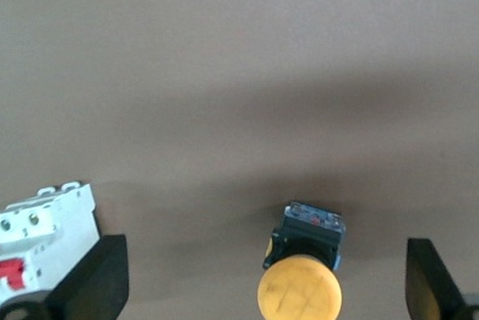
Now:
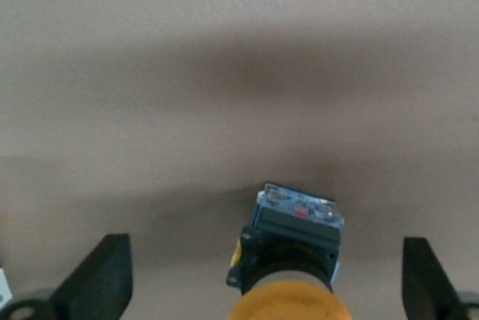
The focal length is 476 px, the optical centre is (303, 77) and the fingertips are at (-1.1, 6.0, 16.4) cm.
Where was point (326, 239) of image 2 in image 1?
[332, 239]
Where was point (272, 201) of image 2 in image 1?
[295, 213]
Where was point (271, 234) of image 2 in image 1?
[293, 234]
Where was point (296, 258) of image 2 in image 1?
[308, 249]
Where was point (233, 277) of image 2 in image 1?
[267, 263]
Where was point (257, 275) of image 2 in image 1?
[280, 258]
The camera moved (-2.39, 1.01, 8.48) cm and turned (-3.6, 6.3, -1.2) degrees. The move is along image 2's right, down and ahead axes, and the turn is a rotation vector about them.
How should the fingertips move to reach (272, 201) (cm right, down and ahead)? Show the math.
Same point in image 1: (295, 213)
Lens distortion: small
Corrected for the turn = (295, 213) rotated by (3.6, -6.3, 1.2) degrees = (240, 181)
Disparity in x = 240 - 272 = -32 px
Pixels from centre = 240 - 303 = -63 px
Depth = (focal length * move right - pixels from centre * move ahead) / disparity = (476 * (-2.39) - (-63) * 8.48) / (-32) = (-1137.64 - (-534.24)) / (-32) = -603.4 / (-32) = 18.9 cm
Right of the camera = (x - centre x) * depth / focal length = (272 - 303) * 18.9 / 476 = -1.2 cm
Down from the camera = (y - centre y) * depth / focal length = (201 - 77) * 18.9 / 476 = 4.9 cm
Offset = (right, down, depth) - fingertips = (-1.2, 4.9, 18.9) - (-1.1, 6.0, 16.4) = (-0.1, -1.1, 2.5) cm
Is that point where the fingertips would close? no
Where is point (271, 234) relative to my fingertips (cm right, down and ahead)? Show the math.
Same point in image 1: (293, 234)
Lens distortion: small
Corrected for the turn = (293, 234) rotated by (3.6, -6.3, 1.2) degrees = (238, 202)
Disparity in x = 238 - 271 = -33 px
Pixels from centre = 238 - 303 = -65 px
Depth = (focal length * move right - pixels from centre * move ahead) / disparity = (476 * (-2.39) - (-65) * 8.48) / (-33) = (-1137.64 - (-551.2)) / (-33) = -586.44 / (-33) = 17.8 cm
Right of the camera = (x - centre x) * depth / focal length = (271 - 303) * 17.8 / 476 = -1.2 cm
Down from the camera = (y - centre y) * depth / focal length = (234 - 77) * 17.8 / 476 = 5.9 cm
Offset = (right, down, depth) - fingertips = (-1.2, 5.9, 17.8) - (-1.1, 6.0, 16.4) = (-0.1, -0.1, 1.4) cm
Is that point where the fingertips would close? maybe
